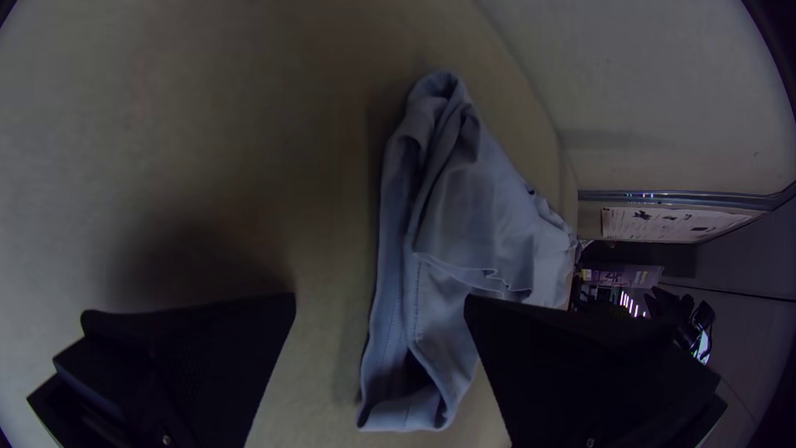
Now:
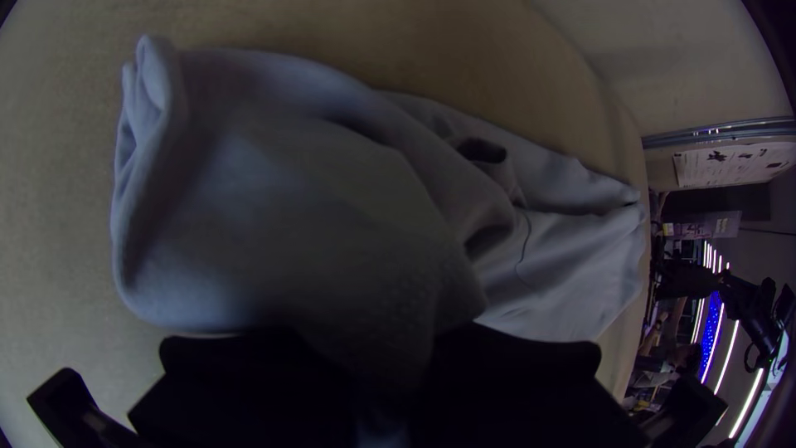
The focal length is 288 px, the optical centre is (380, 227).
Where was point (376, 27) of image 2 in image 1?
[488, 117]
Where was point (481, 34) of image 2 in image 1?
[513, 123]
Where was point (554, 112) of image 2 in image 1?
[532, 171]
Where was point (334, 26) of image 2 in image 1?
[478, 113]
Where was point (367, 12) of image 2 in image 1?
[485, 106]
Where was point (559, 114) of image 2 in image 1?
[534, 172]
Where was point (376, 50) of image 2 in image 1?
[487, 130]
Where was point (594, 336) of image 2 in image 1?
hidden
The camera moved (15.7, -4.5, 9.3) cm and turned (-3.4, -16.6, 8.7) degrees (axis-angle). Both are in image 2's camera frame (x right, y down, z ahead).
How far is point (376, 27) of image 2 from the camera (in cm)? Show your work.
Match in image 1: (488, 117)
Lens distortion: too large to triangulate
Depth by eye ≈ 11.6 cm
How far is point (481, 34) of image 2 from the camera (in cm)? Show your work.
Match in image 1: (513, 123)
Lens distortion: too large to triangulate
Depth by eye ≈ 15.7 cm
